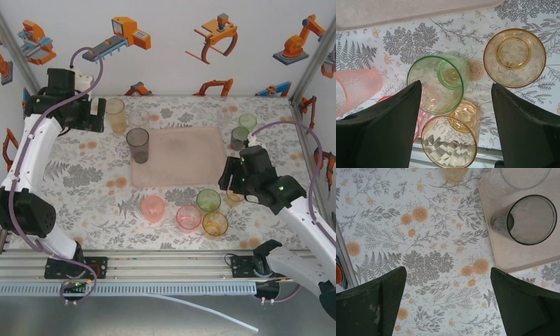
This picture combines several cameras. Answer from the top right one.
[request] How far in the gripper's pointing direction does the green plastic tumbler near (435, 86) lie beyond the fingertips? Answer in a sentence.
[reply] The gripper's remaining advance to be level with the green plastic tumbler near (435, 86) is 9.9cm.
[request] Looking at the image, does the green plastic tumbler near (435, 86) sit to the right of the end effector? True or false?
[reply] False.
